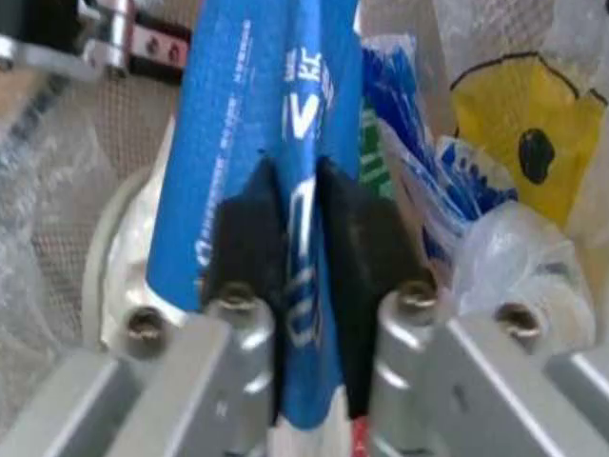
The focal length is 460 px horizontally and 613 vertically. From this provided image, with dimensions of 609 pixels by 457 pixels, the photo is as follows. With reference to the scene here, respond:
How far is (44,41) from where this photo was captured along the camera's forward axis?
15.9cm

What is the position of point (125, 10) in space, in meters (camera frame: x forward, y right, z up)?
(0.180, -0.074, 0.067)

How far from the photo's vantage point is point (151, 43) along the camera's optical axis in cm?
19.5

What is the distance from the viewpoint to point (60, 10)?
15.9 cm

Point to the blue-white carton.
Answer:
(245,102)

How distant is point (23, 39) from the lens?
152mm

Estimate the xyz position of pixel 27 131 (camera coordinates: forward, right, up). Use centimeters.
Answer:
(17.8, -11.4, 3.0)

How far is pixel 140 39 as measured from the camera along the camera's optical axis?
0.622ft

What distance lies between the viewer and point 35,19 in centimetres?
15.2

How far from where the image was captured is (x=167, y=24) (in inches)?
7.89

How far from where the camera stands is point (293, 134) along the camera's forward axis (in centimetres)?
12.5
